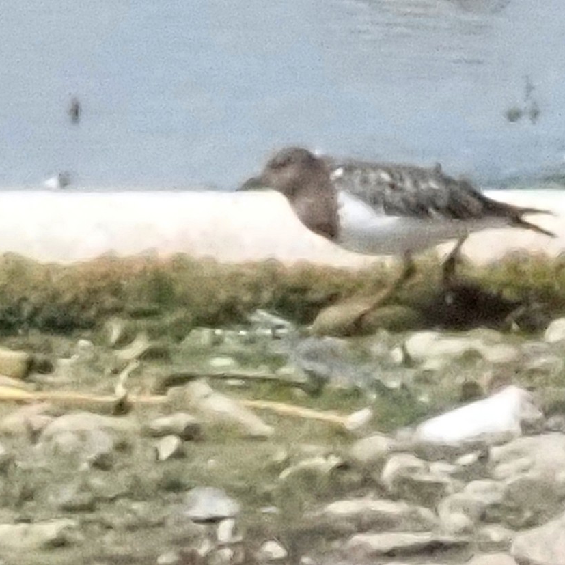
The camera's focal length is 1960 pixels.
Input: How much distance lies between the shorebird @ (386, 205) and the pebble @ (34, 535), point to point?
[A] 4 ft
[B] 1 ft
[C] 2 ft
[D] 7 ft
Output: [B]
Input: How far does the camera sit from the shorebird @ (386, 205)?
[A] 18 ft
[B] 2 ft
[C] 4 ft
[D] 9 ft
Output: [C]
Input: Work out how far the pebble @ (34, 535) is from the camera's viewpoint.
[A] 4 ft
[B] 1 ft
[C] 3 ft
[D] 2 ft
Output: [A]
